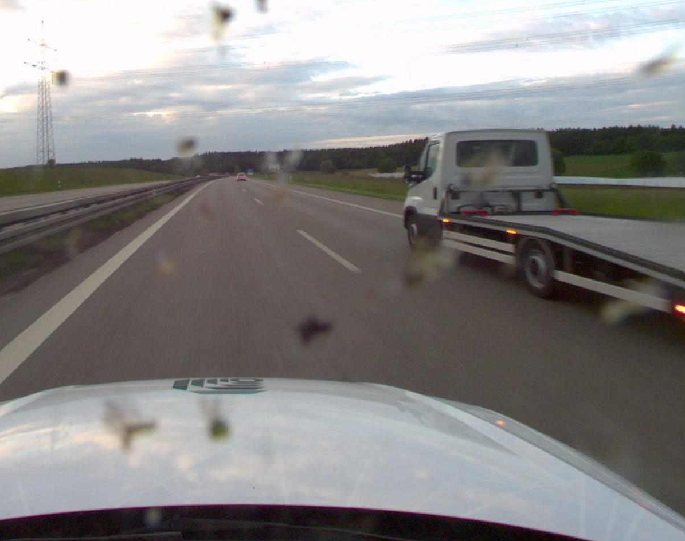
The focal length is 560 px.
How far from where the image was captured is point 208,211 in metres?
20.5

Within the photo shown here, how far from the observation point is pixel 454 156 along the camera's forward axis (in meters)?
9.30

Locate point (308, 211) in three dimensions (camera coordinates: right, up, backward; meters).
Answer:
(-1.29, 2.10, -20.73)

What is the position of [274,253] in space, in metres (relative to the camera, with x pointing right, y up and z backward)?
(-1.24, 0.29, -10.21)

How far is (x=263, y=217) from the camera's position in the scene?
58.8 ft

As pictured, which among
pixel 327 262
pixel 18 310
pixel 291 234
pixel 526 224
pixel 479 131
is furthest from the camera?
pixel 291 234

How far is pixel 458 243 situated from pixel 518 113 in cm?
211

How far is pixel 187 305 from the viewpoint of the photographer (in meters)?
6.25

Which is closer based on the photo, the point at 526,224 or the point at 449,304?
the point at 449,304

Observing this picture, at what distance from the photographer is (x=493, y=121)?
28.6 feet

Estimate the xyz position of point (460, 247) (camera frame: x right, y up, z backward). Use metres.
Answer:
(1.81, 0.42, -9.76)

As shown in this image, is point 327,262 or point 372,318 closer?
point 372,318

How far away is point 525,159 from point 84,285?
6.55 metres

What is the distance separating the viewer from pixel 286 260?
31.6 ft

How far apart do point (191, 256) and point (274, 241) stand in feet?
8.30

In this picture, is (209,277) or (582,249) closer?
(582,249)

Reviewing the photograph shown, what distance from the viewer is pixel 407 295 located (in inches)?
282

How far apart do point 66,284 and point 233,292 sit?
92.5 inches

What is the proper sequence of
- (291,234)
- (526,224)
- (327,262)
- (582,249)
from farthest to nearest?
1. (291,234)
2. (327,262)
3. (526,224)
4. (582,249)

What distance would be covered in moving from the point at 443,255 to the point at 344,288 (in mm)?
3068

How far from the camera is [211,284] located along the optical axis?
7425 mm

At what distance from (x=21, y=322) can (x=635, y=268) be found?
5812 mm

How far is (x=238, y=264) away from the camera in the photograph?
896cm
